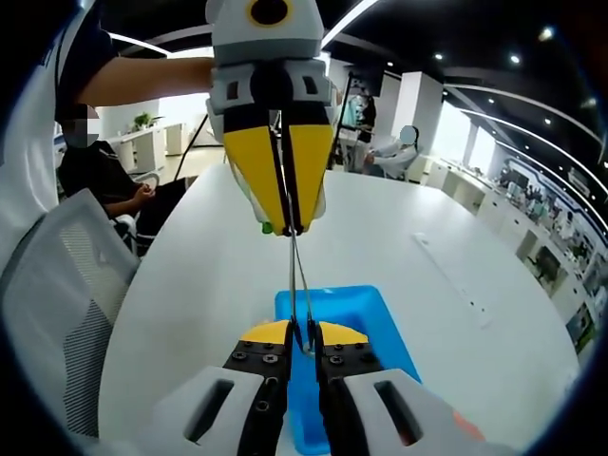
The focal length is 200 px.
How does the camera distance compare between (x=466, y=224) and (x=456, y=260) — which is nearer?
(x=456, y=260)

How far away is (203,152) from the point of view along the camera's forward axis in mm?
3501

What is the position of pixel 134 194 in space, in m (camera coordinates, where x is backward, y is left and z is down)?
(-0.683, 0.812, -0.179)

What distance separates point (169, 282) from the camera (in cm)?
23.8

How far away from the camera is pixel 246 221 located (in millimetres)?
400

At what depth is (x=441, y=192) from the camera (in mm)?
937

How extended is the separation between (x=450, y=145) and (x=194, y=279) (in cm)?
550.9

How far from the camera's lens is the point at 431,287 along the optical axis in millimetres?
309

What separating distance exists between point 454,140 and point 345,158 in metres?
3.772

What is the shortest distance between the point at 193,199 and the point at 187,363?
1.318 feet

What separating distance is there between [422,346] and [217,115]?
324mm

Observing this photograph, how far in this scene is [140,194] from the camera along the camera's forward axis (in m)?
0.670

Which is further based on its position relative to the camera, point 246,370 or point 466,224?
point 466,224

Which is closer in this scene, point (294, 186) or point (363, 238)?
point (294, 186)

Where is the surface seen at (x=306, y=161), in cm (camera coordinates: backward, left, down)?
(-7.9, 0.0, -2.9)

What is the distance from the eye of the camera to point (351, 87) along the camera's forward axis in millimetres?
1550

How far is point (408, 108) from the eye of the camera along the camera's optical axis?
125.71 inches

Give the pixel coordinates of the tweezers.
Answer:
(295,275)
